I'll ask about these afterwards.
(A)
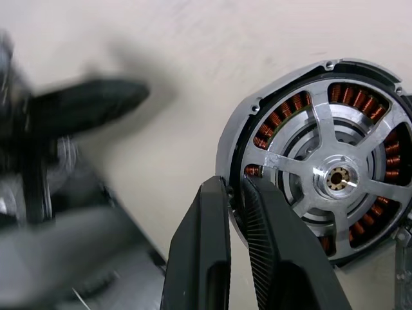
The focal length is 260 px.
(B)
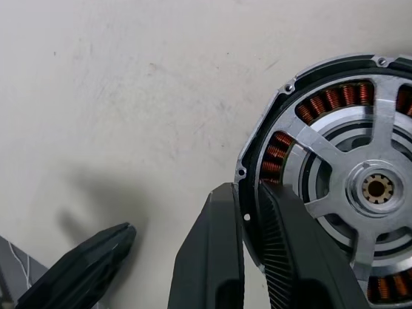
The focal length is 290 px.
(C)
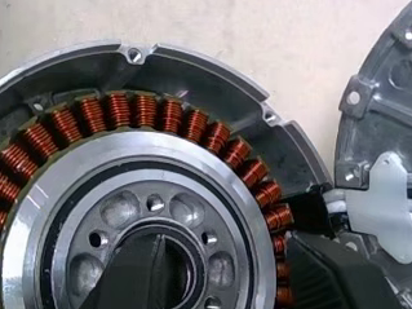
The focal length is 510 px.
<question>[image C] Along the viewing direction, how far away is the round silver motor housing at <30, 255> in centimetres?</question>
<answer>8.9 cm</answer>
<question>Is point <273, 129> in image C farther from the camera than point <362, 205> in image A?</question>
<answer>yes</answer>
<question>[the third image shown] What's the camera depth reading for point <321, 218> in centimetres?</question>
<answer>11.9 cm</answer>
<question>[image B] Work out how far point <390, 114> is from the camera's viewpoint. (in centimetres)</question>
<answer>8.6 cm</answer>
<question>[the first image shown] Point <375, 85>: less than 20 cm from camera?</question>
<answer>yes</answer>
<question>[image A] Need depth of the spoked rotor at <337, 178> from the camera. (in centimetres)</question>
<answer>9.4 cm</answer>
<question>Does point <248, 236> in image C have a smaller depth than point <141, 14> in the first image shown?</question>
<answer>yes</answer>
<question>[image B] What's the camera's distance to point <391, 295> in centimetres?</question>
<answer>8.6 cm</answer>
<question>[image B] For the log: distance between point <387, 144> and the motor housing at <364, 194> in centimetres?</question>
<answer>1.7 cm</answer>
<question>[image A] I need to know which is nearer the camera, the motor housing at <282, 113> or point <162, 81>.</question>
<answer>the motor housing at <282, 113></answer>
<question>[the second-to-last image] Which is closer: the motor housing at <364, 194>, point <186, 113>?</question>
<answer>the motor housing at <364, 194></answer>
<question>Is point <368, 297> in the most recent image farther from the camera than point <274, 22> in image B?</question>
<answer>no</answer>
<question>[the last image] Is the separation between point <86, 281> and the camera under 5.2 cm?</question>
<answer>no</answer>
